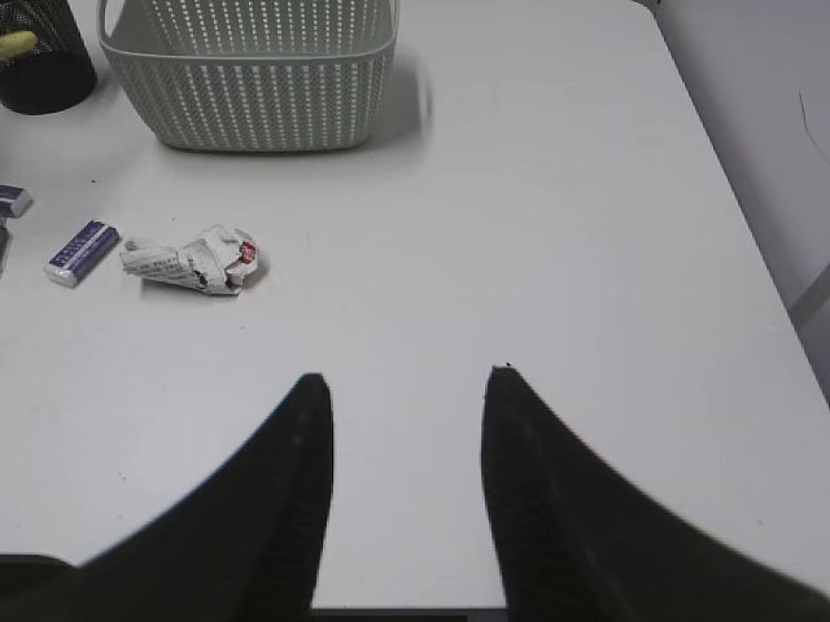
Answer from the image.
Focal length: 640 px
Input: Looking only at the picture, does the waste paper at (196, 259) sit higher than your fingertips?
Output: Yes
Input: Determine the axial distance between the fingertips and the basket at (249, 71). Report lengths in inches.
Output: 13.9 inches
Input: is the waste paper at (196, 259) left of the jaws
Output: Yes
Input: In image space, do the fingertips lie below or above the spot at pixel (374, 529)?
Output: Above
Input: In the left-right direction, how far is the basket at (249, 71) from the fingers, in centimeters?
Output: Left: 10.1 centimeters
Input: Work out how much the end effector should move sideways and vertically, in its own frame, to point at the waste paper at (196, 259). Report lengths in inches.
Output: Left: 5.1 inches, down: 3.1 inches
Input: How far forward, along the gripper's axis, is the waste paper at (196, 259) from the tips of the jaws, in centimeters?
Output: 27.9 centimeters
